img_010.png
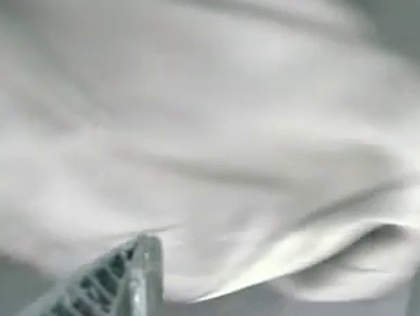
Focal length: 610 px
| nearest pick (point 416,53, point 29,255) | point 29,255 |
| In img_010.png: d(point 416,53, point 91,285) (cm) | 19 |
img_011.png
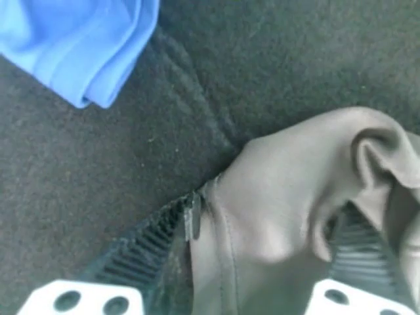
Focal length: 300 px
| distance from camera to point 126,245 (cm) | 11 |
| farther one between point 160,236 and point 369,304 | point 160,236 |
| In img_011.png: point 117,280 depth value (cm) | 10 |
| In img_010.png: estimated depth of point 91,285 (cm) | 10 |
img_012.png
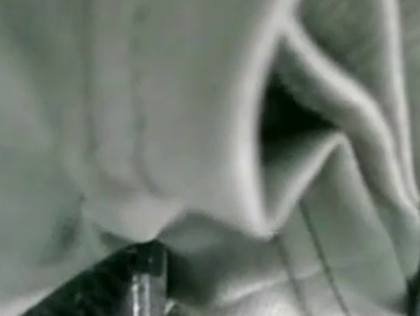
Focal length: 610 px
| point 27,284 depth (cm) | 14 |
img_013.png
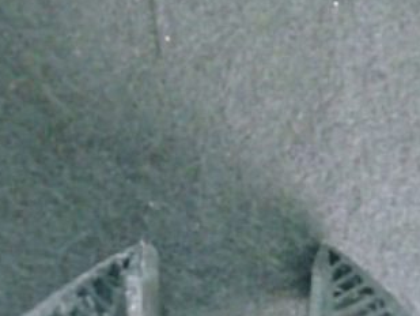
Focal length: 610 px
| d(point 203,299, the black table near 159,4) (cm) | 6 |
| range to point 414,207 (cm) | 13 |
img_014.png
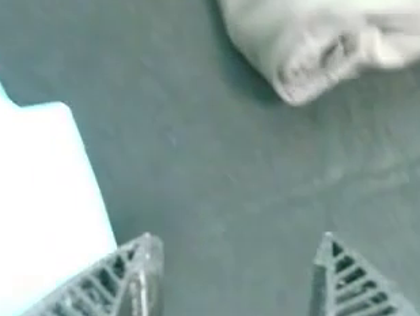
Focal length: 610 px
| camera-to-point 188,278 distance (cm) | 21 |
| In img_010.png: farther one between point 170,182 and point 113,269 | point 170,182 |
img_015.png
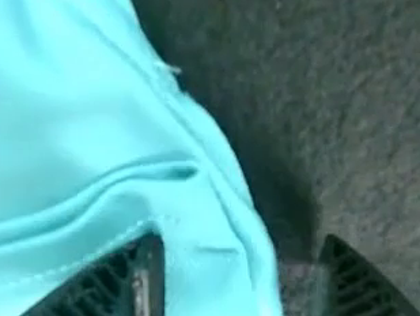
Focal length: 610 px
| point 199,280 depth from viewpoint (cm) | 13 |
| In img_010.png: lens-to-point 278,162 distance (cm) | 19 |
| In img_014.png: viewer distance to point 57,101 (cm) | 24 |
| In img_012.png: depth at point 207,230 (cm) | 13 |
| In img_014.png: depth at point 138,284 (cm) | 12 |
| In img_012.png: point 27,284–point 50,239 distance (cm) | 1 |
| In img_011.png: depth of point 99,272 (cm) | 10 |
